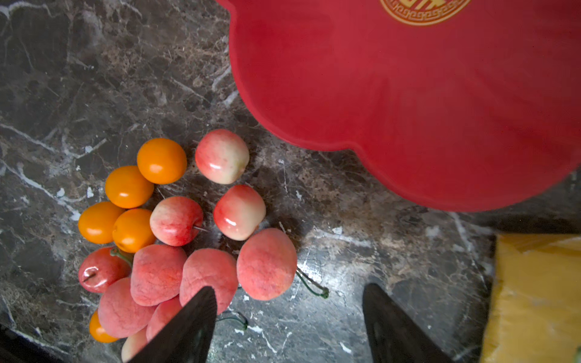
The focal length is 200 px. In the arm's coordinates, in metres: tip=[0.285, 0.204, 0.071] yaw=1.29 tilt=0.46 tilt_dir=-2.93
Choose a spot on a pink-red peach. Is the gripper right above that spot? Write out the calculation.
Pink-red peach: at (210, 265)
Spot straight below the gripper: (309, 246)
Offset right in the image ≈ -0.063 m
Offset up in the image ≈ -0.007 m
Image right, in the arm's axes = (cos(yaw), sin(yaw)) = (cos(1.29), sin(1.29)) = (0.277, 0.961)
Image up, in the arm's axes = (-sin(yaw), cos(yaw)) = (-0.961, 0.277)
Move = offset right × image right + offset up × image up = -0.063 × (0.277, 0.961) + (-0.007) × (-0.961, 0.277) = (-0.011, -0.062) m
Target = tip + move = (0.285, 0.204) + (-0.011, -0.062) = (0.274, 0.142) m
Length of the move = √((-0.011)² + (-0.062)²) = 0.063 m
Lined up (within 0.02 m)? 0.063 ≥ 0.02, so no
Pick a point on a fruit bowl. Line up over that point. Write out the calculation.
Fruit bowl: at (438, 86)
Spot straight below the gripper: (309, 246)
Offset right in the image ≈ 0.080 m
Offset up in the image ≈ 0.104 m
Image right, in the arm's axes = (cos(yaw), sin(yaw)) = (cos(1.29), sin(1.29)) = (0.277, 0.961)
Image up, in the arm's axes = (-sin(yaw), cos(yaw)) = (-0.961, 0.277)
Move = offset right × image right + offset up × image up = 0.080 × (0.277, 0.961) + 0.104 × (-0.961, 0.277) = (-0.078, 0.106) m
Target = tip + move = (0.285, 0.204) + (-0.078, 0.106) = (0.207, 0.310) m
Length of the move = √((-0.078)² + 0.106²) = 0.132 m
Lined up before the move (within 0.02 m)? 0.132 ≥ 0.02, so no
